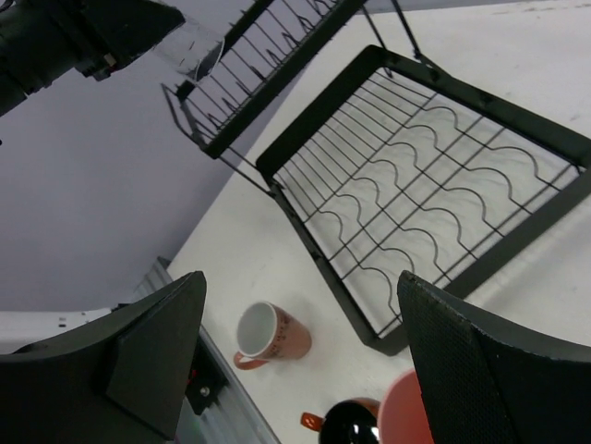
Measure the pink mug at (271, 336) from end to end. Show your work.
True span ≈ 9.7 cm
Opposite edges: (236, 336), (310, 336)
Span in the image = 310 - 236 = 74 px
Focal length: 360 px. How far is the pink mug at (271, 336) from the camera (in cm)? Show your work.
Depth = focal length × true span / span in the image = 360 × 9.7 / 74 = 47.2 cm
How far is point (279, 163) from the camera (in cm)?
65.4
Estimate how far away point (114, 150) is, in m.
0.68
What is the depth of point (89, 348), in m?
0.07
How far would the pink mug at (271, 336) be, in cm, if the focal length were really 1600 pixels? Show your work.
Depth = focal length × true span / span in the image = 1600 × 9.7 / 74 = 209.7 cm
